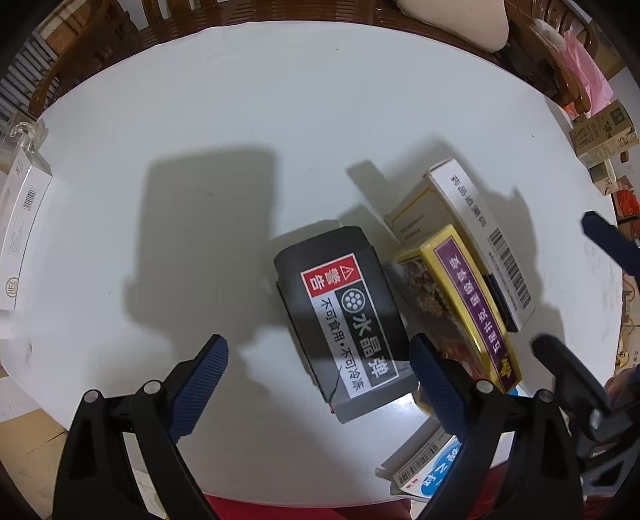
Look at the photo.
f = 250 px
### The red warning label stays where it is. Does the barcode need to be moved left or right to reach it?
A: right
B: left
B

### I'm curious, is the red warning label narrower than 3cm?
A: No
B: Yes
B

